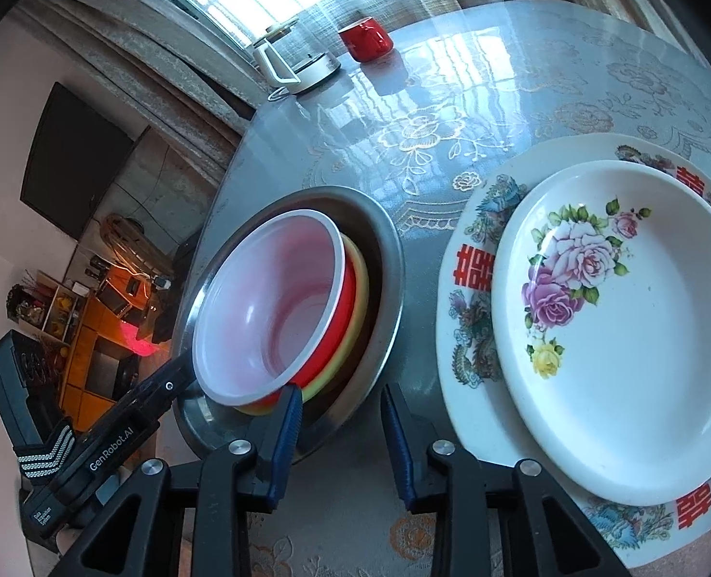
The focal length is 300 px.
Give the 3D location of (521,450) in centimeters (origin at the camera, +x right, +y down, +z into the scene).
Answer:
(5.8, 5.3, 7.9)

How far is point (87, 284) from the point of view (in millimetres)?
1696

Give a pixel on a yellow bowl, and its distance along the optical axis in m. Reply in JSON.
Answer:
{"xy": [359, 283], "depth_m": 0.138}

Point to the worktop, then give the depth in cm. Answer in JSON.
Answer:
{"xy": [444, 100], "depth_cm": 26.2}

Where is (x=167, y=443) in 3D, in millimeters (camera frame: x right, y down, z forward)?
(-190, 154, 226)

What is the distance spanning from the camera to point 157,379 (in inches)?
6.04

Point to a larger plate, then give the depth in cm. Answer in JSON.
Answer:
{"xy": [468, 273], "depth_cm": 11.5}

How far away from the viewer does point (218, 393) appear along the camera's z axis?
14.0 cm

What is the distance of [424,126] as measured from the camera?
0.827ft

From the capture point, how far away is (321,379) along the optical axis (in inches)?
4.93

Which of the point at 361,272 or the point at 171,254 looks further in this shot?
the point at 171,254

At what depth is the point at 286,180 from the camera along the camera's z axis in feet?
1.095

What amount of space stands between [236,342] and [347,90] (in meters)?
0.433

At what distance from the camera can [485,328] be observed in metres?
0.106

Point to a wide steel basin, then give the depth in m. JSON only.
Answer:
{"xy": [386, 244], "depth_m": 0.137}

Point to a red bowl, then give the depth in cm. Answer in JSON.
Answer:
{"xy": [338, 326], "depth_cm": 12.7}

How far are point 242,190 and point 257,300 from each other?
0.281 meters

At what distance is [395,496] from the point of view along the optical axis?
0.119 meters

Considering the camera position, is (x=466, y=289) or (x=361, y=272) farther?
(x=361, y=272)

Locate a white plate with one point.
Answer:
(637,322)

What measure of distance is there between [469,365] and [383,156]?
21.9 centimetres

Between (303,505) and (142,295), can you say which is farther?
(142,295)

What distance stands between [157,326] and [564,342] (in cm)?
168.4
